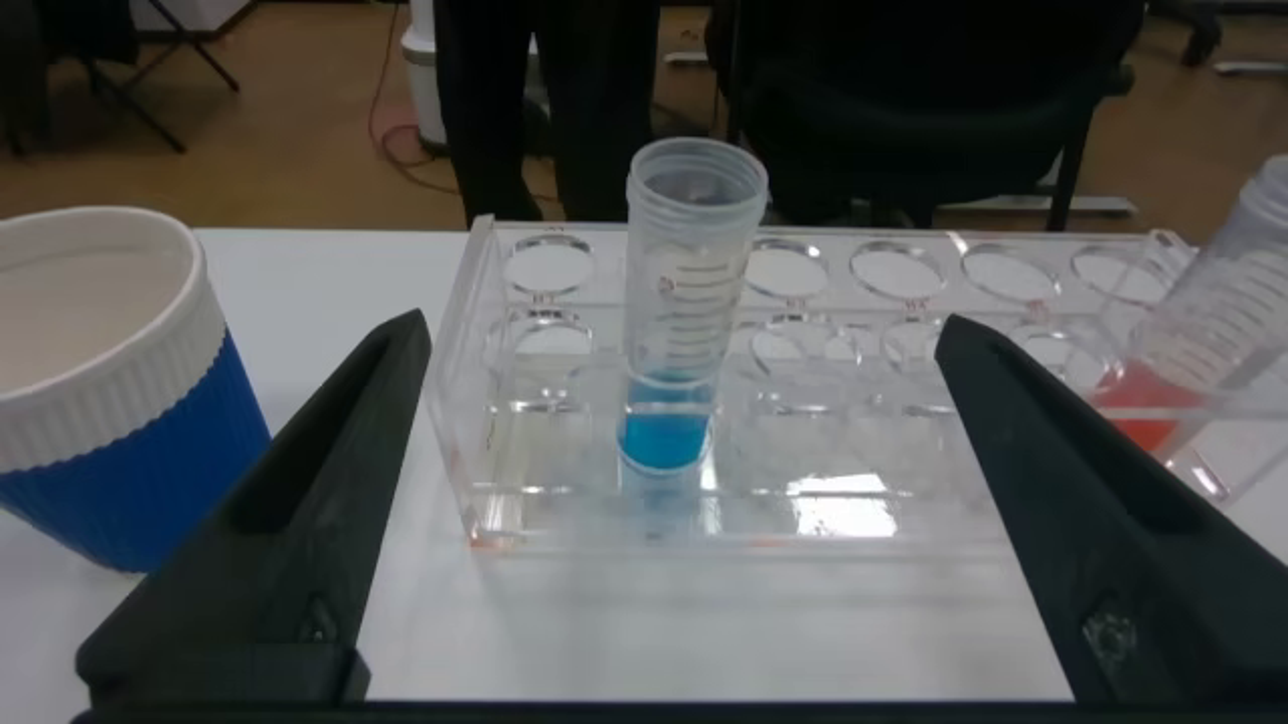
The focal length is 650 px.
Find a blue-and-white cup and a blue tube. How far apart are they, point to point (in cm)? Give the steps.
Blue-and-white cup: pixel (101, 383), depth ≈ 14.0 cm
Blue tube: pixel (689, 324), depth ≈ 15.6 cm
Gap in the image plane ≈ 13.0 cm
Depth gap = 15.6 − 14.0 = 1.6 cm
Total distance = √(gap in the image plane² + depth gap²) = √(13.0² + 1.6²) = 13.1 cm
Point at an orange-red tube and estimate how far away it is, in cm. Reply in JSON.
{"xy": [1208, 342], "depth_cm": 16.9}
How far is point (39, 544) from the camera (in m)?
0.203
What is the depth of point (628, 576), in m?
0.201
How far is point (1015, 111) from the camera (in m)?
0.759
